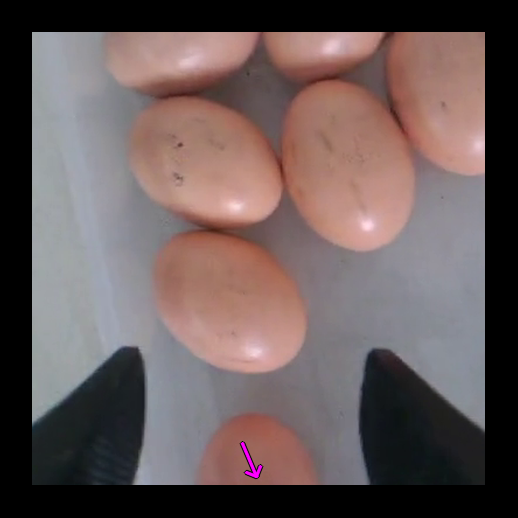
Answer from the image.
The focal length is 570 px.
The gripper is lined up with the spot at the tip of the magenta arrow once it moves 0 mm left and 61 mm down.
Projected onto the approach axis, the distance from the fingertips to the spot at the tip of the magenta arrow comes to 42 mm.
